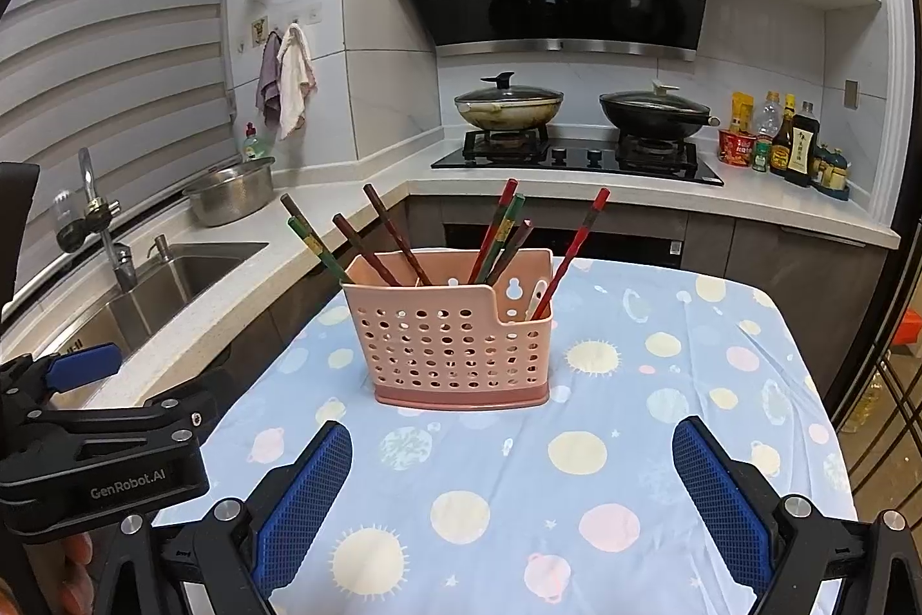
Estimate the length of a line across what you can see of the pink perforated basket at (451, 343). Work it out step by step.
Actual span ≈ 17.7 cm
Edges: (357, 331), (550, 328)
Apparent span = sqrt((550 - 357)^2 + (331 - 328)^2) = 193 px
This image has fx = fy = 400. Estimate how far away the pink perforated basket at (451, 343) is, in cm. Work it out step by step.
Depth = focal length * actual span / apparent span = 400 * 17.7 / 193 = 36.7 cm
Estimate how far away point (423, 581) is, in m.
0.247
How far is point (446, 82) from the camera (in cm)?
129.5
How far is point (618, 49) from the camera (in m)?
1.063
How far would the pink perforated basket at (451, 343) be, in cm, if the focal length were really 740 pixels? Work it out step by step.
Depth = focal length * actual span / apparent span = 740 * 17.7 / 193 = 67.9 cm
